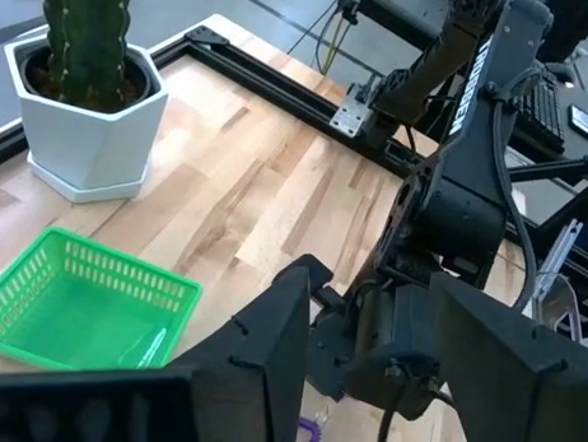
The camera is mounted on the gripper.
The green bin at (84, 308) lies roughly 39.5 cm from the fingertips.
